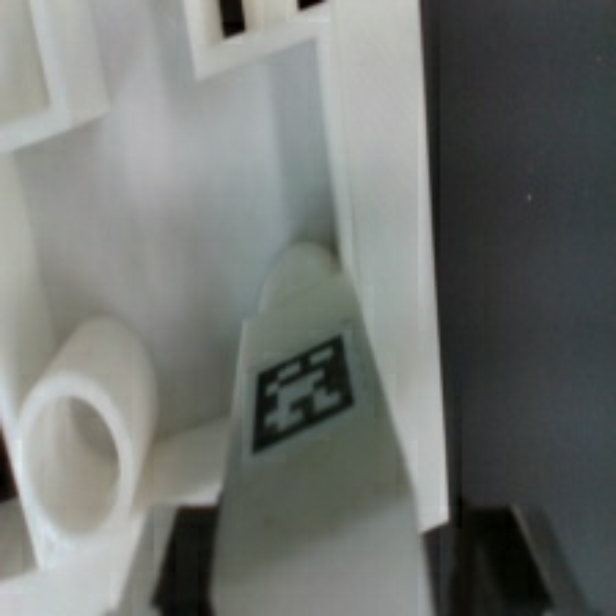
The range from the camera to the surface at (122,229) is 14.0 cm.
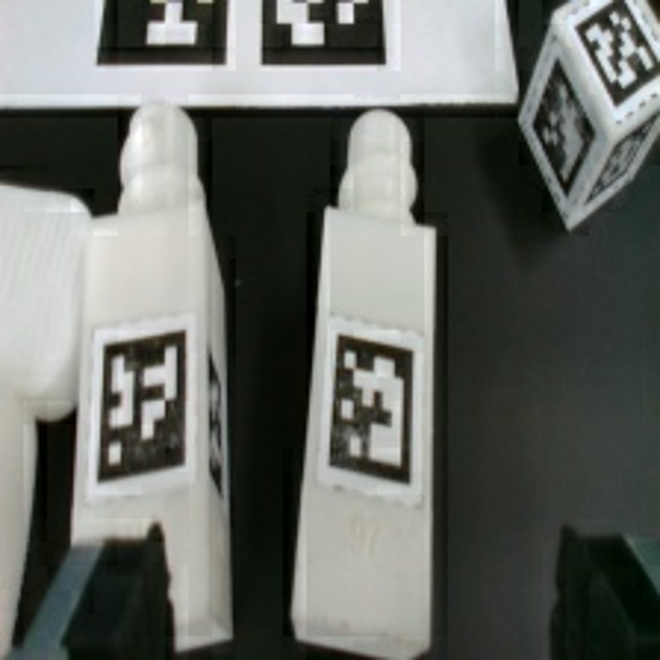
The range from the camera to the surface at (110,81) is 17.0 cm.
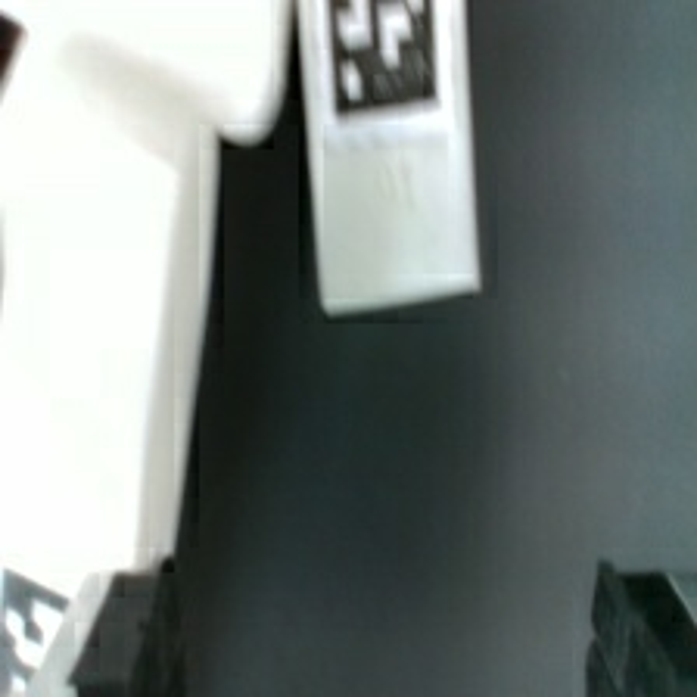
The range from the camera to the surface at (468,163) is 12.6 cm.
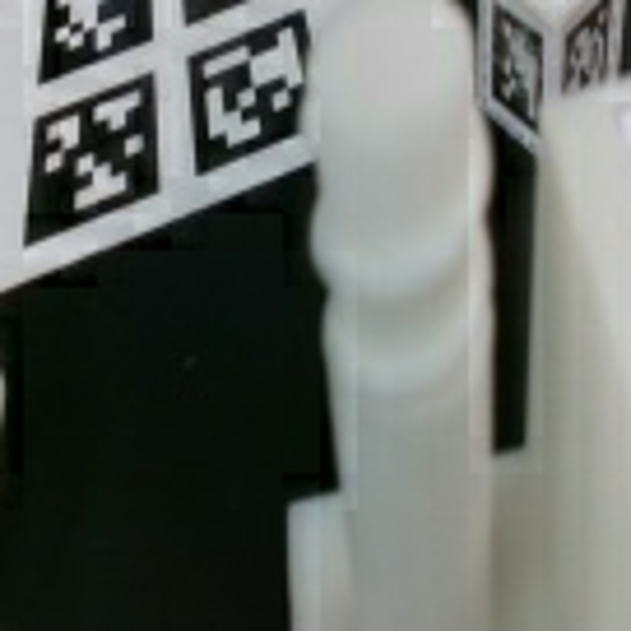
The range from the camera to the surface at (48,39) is 31.2 cm.
